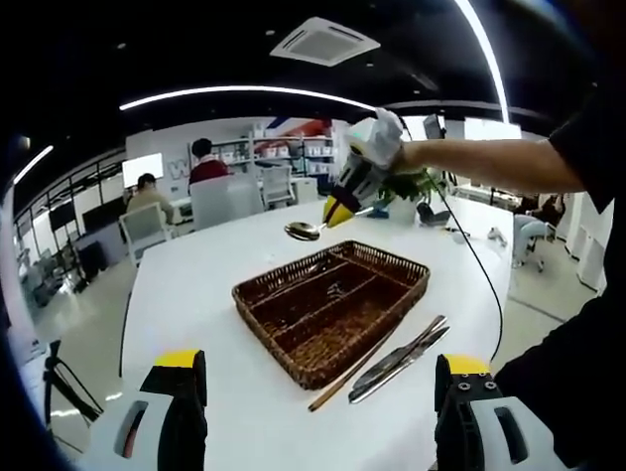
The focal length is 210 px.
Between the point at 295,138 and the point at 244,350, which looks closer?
the point at 244,350

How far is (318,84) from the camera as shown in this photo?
3275 millimetres

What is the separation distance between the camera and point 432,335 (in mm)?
288

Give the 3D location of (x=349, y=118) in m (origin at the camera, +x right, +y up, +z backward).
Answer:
(1.005, 3.381, -5.311)

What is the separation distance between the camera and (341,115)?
514.5cm

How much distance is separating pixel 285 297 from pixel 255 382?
16.9cm

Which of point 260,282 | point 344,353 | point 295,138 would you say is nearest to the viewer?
point 344,353

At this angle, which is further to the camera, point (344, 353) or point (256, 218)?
point (256, 218)

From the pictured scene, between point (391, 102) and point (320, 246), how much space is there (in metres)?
4.856

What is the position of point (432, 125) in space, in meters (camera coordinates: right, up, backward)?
(1.176, 1.145, -1.664)

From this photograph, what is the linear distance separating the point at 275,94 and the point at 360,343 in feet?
16.147

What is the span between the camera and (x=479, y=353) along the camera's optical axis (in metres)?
0.223

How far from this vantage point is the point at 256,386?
0.767ft

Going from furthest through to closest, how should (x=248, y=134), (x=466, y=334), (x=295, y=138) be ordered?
(x=295, y=138) → (x=248, y=134) → (x=466, y=334)

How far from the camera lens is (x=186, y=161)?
157.75 inches

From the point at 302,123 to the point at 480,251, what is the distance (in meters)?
5.465

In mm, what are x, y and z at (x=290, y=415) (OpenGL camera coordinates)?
(-32, -223, -189)

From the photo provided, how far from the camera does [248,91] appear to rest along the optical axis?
3457 millimetres

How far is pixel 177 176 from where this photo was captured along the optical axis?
13.042 ft

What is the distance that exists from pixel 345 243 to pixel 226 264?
366 mm

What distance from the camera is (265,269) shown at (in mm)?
563

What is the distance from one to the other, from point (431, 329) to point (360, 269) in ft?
0.645

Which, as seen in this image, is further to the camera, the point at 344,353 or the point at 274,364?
the point at 274,364
